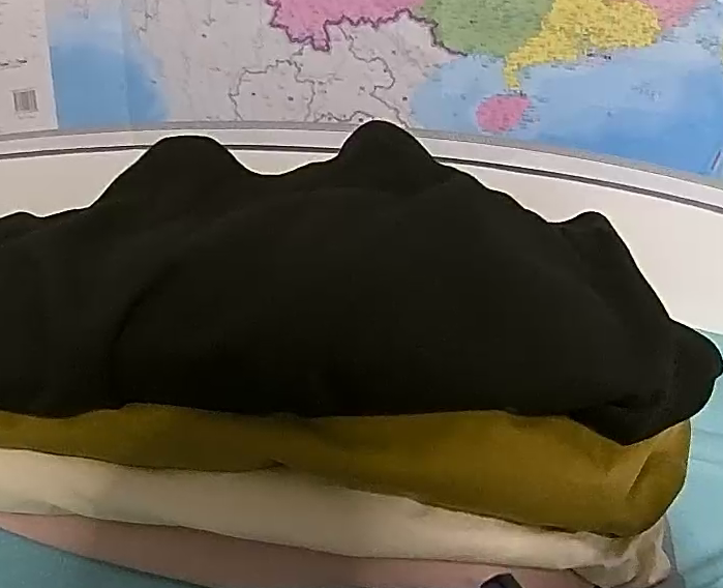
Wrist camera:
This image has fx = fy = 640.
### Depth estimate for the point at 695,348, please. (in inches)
10.5 inches

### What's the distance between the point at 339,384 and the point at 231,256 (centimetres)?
5.8 centimetres

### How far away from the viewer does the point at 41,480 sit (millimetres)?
224 millimetres

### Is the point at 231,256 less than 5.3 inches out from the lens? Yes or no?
no

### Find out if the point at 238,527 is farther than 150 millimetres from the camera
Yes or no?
yes

